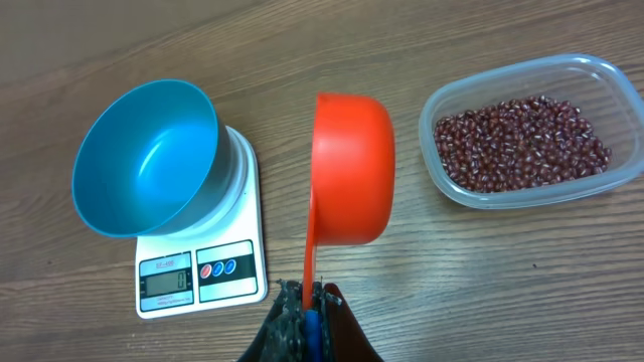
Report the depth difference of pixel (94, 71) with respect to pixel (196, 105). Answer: Around 0.205 m.
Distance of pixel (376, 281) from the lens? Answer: Around 0.318 m.
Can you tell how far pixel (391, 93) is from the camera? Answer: Around 0.387 m.
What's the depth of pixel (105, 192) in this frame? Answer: Around 0.350 m.
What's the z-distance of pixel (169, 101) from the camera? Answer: Around 0.361 m.
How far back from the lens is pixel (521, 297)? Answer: Around 0.282 m.
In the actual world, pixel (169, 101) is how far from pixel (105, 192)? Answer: Around 0.121 m.
